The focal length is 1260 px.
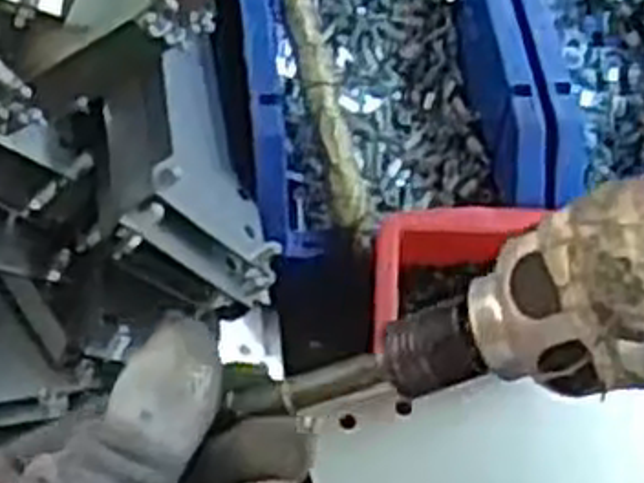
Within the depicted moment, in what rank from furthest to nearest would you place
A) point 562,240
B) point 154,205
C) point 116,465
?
point 154,205, point 116,465, point 562,240

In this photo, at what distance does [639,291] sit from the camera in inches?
9.48

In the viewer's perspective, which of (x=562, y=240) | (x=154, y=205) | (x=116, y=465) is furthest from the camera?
(x=154, y=205)

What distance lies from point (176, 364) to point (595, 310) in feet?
0.33

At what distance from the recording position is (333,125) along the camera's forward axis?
437 mm

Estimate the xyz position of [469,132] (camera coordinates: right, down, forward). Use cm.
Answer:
(5.6, -4.1, 47.0)

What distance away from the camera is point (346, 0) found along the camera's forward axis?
1.663 ft

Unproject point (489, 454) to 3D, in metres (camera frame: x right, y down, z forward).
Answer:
(0.048, 0.061, 0.362)

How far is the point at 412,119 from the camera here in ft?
1.58

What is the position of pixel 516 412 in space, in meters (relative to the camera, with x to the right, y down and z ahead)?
(0.057, 0.050, 0.369)

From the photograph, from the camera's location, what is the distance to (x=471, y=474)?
0.36 meters

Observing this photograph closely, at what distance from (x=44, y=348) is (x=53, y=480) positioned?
118mm

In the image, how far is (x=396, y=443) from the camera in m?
0.36

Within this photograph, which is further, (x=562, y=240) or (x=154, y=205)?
(x=154, y=205)

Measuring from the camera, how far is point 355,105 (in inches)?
18.99

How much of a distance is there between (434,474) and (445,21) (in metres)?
0.21

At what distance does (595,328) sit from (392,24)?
0.28 metres

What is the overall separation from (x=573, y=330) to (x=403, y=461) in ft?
0.41

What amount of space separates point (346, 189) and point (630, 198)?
0.19 m

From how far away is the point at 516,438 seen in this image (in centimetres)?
36.4

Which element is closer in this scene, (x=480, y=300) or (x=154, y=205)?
(x=480, y=300)

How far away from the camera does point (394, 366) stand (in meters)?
0.28
